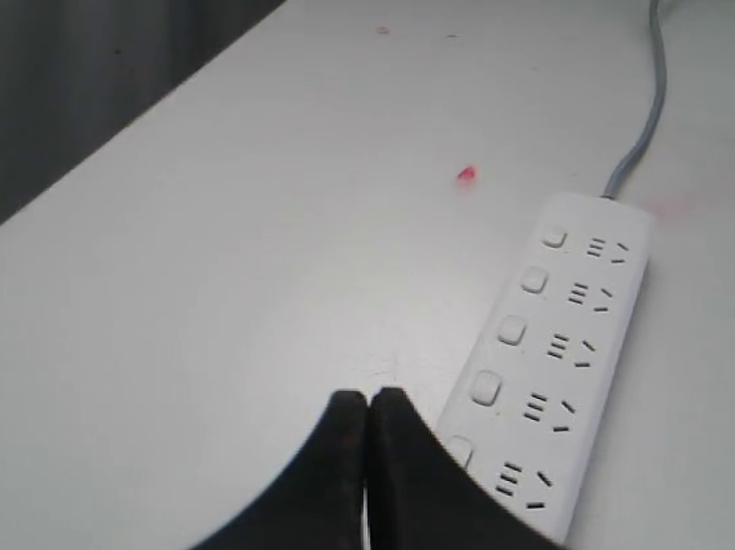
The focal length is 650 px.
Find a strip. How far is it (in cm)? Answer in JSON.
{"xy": [567, 342], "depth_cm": 34.8}
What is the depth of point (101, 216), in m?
0.493
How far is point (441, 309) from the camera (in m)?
0.413
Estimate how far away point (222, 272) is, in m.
0.445
